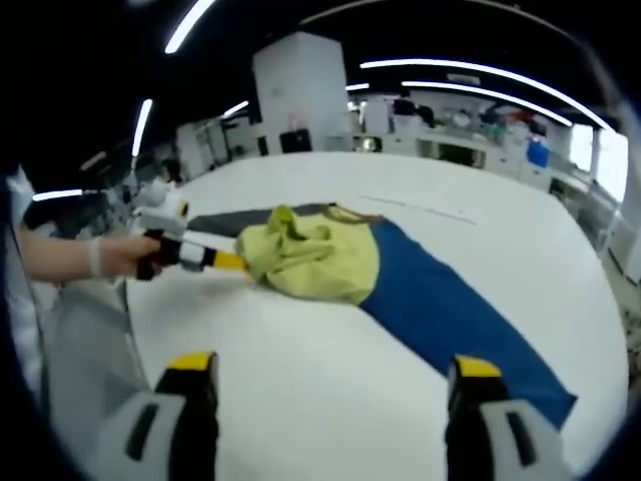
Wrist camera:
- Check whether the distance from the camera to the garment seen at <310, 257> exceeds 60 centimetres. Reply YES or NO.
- NO
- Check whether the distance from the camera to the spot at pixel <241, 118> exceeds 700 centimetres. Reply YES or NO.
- NO
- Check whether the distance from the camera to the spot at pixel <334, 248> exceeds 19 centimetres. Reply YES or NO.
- YES
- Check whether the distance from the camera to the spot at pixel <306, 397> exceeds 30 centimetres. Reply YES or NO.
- NO
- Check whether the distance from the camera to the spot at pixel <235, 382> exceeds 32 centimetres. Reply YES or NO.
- NO
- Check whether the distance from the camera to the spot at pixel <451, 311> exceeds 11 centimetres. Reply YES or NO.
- YES
